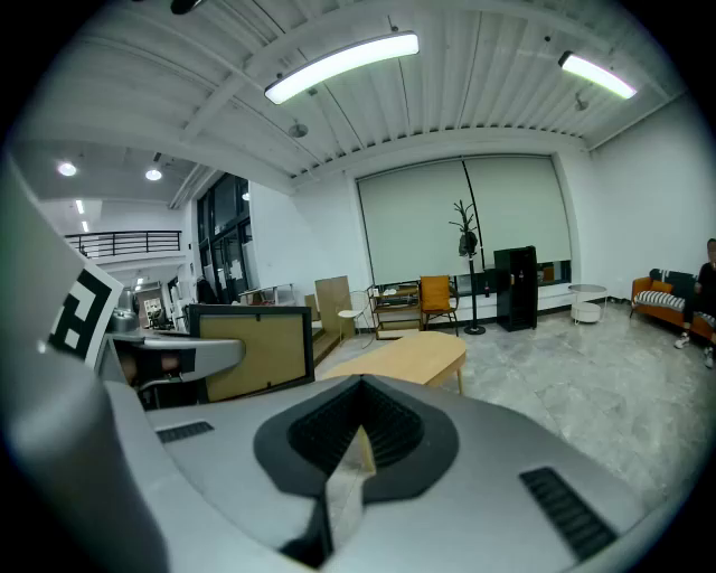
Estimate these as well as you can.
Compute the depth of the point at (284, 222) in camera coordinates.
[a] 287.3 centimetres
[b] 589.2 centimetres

a

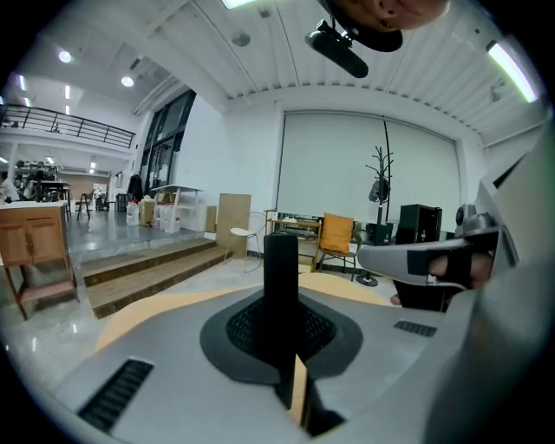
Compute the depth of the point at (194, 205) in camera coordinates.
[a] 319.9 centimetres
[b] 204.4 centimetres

b

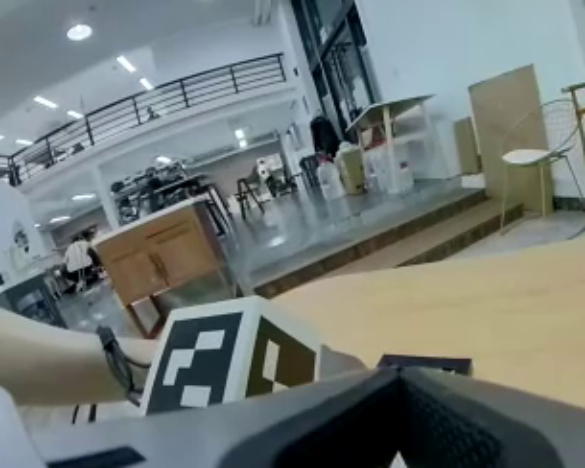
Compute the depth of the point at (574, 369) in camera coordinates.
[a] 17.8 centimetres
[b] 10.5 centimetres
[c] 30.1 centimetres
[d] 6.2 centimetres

a

